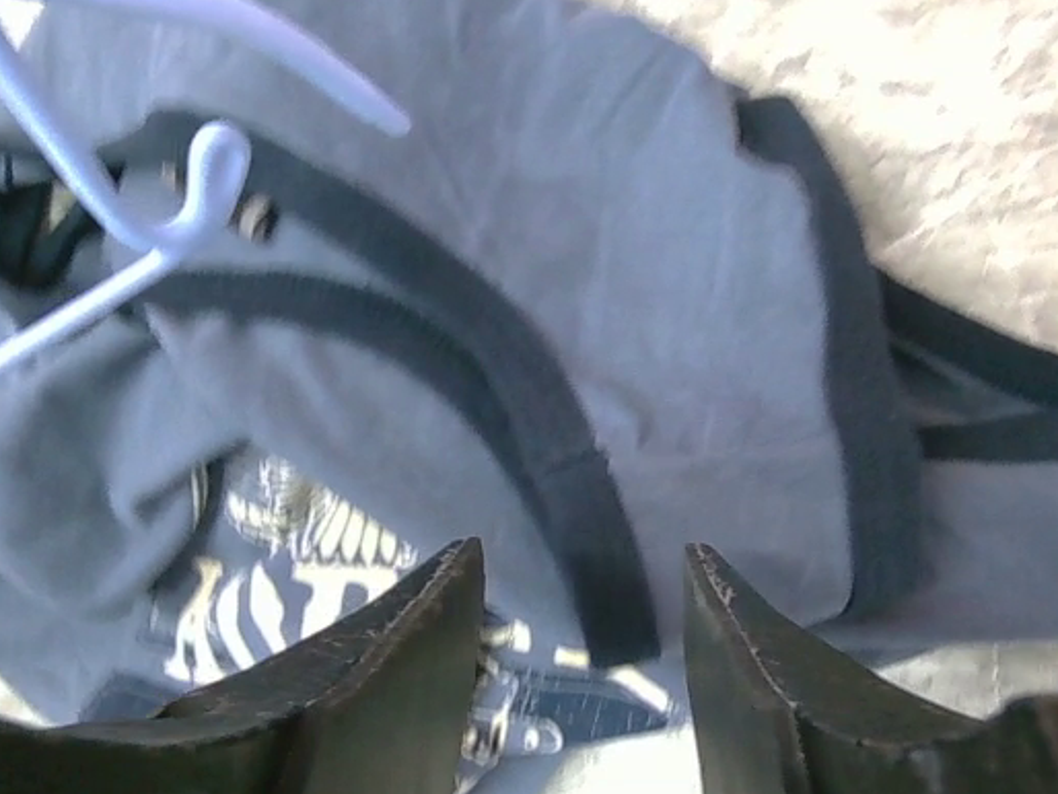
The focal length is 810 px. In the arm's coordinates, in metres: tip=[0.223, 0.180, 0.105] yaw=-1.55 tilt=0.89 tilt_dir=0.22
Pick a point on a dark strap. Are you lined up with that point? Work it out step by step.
Dark strap: pixel (550, 437)
Where the gripper would land if lowered vertically: (606, 550)
Offset right in the image ≈ -0.015 m
Offset up in the image ≈ 0.023 m
Image right, in the arm's axes = (cos(yaw), sin(yaw)) = (cos(-1.55), sin(-1.55)) = (0.021, -1.000)
Image up, in the arm's axes = (-sin(yaw), cos(yaw)) = (1.000, 0.021)
Move = offset right × image right + offset up × image up = -0.015 × (0.021, -1.000) + 0.023 × (1.000, 0.021) = (0.023, 0.015) m
Goal = tip + move = (0.223, 0.180) + (0.023, 0.015) = (0.246, 0.195) m
Length of the move = √(0.023² + 0.015²) = 0.027 m
Lined up (within 0.02 m)? 0.027 ≥ 0.02, so no
